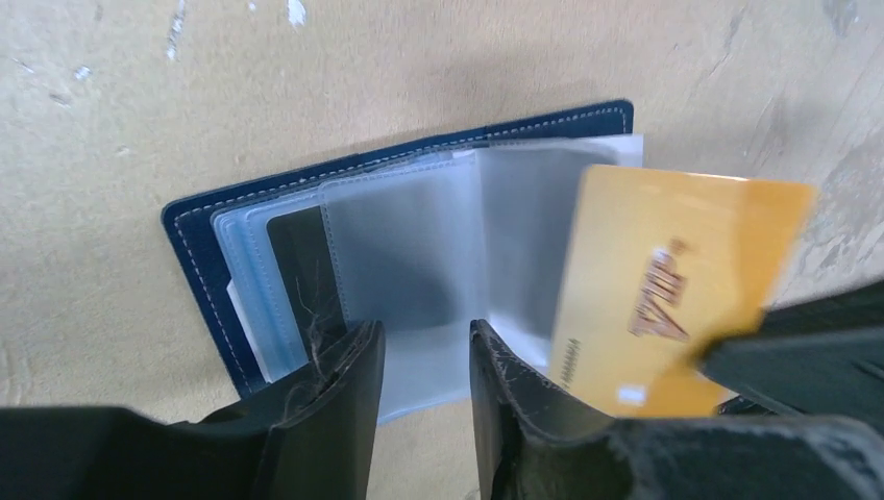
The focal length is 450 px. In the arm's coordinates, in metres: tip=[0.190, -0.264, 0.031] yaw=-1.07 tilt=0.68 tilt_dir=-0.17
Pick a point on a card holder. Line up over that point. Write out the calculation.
Card holder: pixel (603, 119)
Where the gripper would land: (408, 313)
Error right in the image ≈ 0.085 m
Error up in the image ≈ 0.066 m
Image right, in the arm's axes = (cos(yaw), sin(yaw)) = (cos(-1.07), sin(-1.07)) = (0.480, -0.877)
Image up, in the arm's axes = (-sin(yaw), cos(yaw)) = (0.877, 0.480)
Move = error right · image right + error up · image up = 0.085 · (0.480, -0.877) + 0.066 · (0.877, 0.480) = (0.099, -0.043) m
Target = tip + move = (0.190, -0.264) + (0.099, -0.043) = (0.289, -0.307) m
Distance to move = √(0.099² + (-0.043)²) = 0.108 m
Already lined up (within 0.02 m)? 0.108 ≥ 0.02, so no
